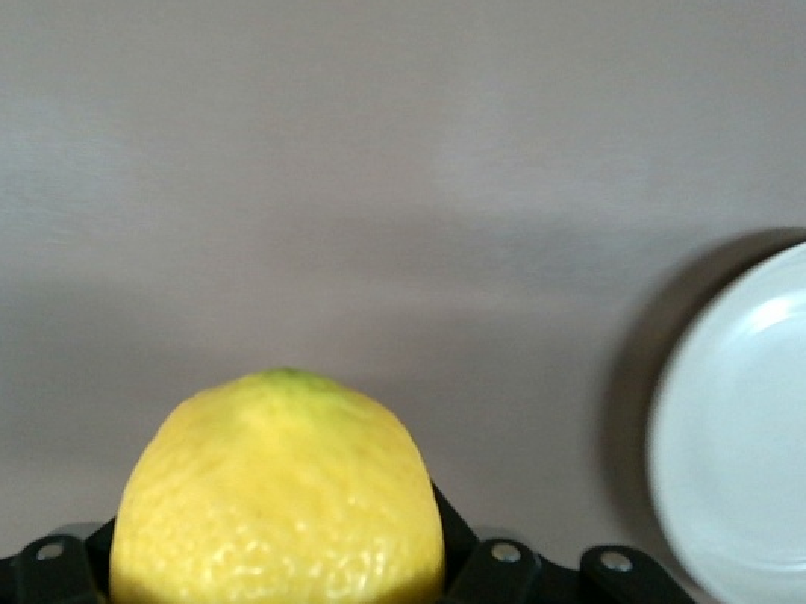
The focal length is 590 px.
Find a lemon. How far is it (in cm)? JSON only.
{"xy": [278, 513], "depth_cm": 9.4}
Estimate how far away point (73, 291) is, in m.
0.261
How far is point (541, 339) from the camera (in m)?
0.282
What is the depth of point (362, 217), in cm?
26.8
